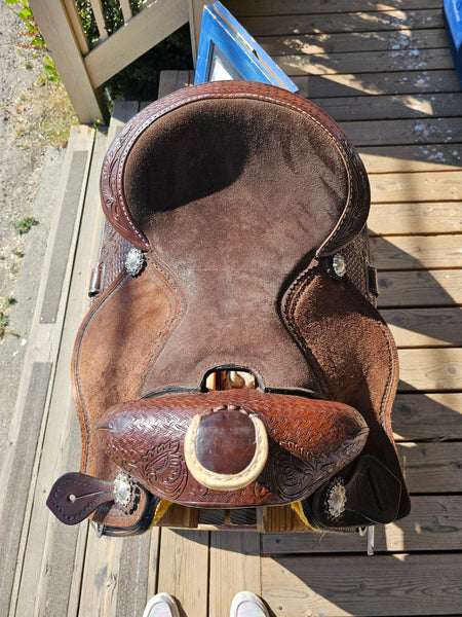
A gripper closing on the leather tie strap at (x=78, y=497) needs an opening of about 58 millimeters.
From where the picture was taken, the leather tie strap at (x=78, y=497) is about 793 millimeters away.
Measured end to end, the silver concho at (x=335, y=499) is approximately 52 millimeters.
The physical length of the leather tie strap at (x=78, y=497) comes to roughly 84 millimeters.
